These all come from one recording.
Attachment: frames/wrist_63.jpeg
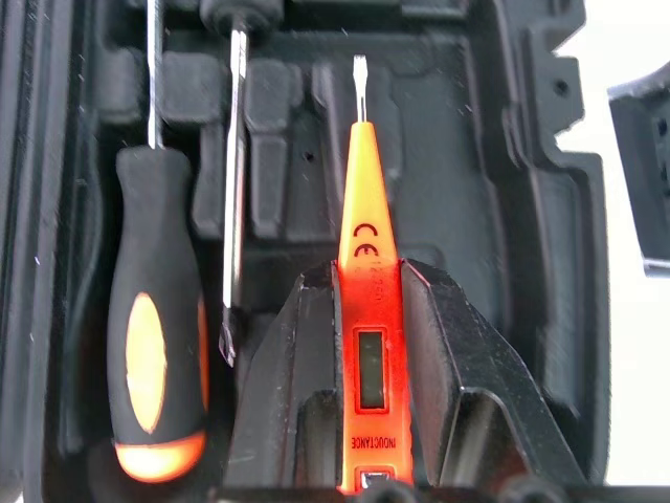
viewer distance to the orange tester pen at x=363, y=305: 9.3 cm
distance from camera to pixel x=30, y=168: 10.1 cm
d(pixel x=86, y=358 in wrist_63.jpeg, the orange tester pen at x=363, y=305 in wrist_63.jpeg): 7.0 cm
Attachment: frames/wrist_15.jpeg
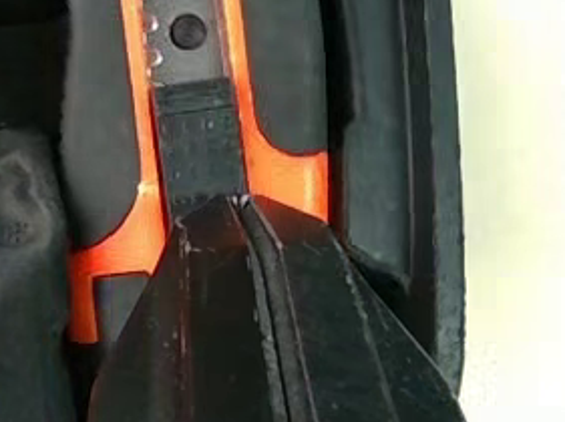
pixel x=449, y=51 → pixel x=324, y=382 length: 6.1 cm
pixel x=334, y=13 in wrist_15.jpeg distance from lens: 11.3 cm
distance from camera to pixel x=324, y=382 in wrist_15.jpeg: 6.5 cm
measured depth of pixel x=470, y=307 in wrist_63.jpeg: 7.7 cm
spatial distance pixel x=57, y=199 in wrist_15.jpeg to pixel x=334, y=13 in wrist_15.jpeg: 4.7 cm
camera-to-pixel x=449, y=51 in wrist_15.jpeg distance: 11.1 cm
